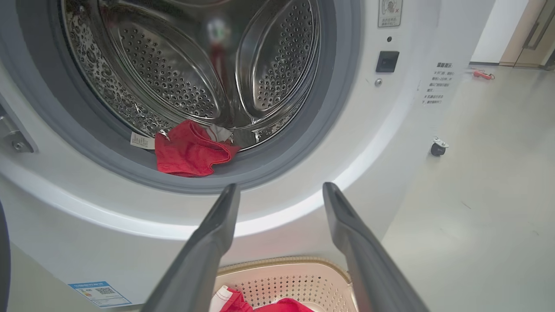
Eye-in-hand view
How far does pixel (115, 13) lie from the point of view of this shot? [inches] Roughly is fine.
Somewhere near 17 in.
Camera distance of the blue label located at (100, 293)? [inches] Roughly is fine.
About 15 in.
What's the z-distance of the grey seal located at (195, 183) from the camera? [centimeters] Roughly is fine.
Close to 29 cm.
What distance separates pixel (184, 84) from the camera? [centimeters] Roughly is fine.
It's roughly 54 cm from the lens.
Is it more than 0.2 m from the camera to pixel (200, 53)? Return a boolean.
True
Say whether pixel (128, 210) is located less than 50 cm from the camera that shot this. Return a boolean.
True
